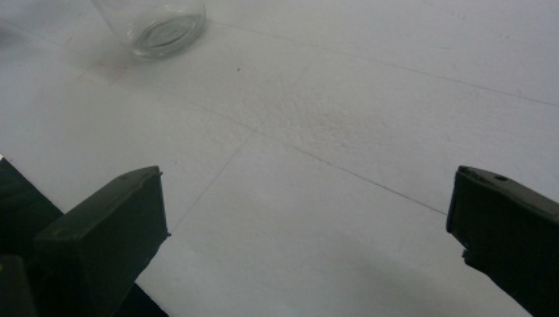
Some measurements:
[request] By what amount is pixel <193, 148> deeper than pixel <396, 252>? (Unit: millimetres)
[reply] 56 millimeters.
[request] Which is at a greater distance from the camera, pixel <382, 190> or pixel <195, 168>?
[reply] The more distant is pixel <195, 168>.
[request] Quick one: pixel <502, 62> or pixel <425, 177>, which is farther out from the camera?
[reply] Pixel <502, 62> is more distant.
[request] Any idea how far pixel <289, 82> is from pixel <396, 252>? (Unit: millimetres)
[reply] Somewhere around 136 millimeters.
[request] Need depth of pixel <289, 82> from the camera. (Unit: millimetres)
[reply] Roughly 214 millimeters.
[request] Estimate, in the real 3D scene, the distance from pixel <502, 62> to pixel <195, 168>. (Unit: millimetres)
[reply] It comes to 216 millimeters.
